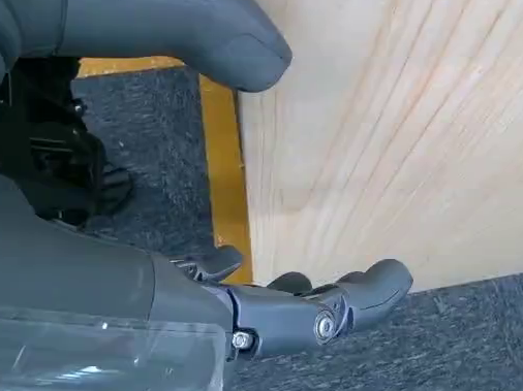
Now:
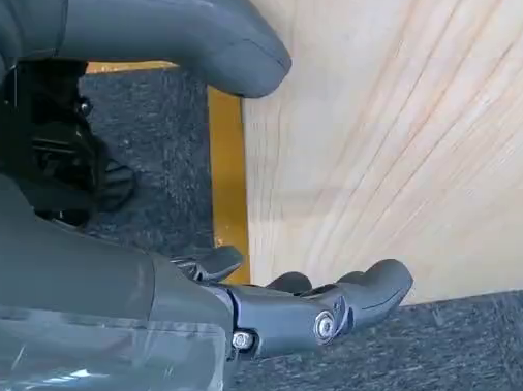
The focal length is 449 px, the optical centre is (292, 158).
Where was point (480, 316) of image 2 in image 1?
[481, 301]
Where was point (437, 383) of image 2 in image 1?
[443, 369]
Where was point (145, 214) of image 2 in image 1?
[143, 215]
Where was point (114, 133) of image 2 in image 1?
[109, 136]
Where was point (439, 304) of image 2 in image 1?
[441, 291]
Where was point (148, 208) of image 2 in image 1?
[146, 209]
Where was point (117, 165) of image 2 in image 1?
[113, 168]
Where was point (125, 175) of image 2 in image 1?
[122, 177]
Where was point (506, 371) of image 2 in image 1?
[510, 354]
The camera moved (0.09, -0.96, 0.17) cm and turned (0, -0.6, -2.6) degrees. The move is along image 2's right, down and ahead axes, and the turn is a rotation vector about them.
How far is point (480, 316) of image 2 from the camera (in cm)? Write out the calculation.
Match in image 1: (481, 301)
Lens distortion: small
Without the rotation = (481, 301) rotated by (0, 0.6, 2.6) degrees = (480, 310)
Disparity in y = 310 - 316 = -6 px, too small to triangulate
Depth by eye ≈ 78.0 cm
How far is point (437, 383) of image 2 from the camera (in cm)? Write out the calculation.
Match in image 1: (443, 369)
Lens distortion: small
Without the rotation = (443, 369) rotated by (0, 0.6, 2.6) degrees = (438, 376)
Disparity in y = 376 - 383 = -7 px, too small to triangulate
Depth by eye ≈ 72.1 cm
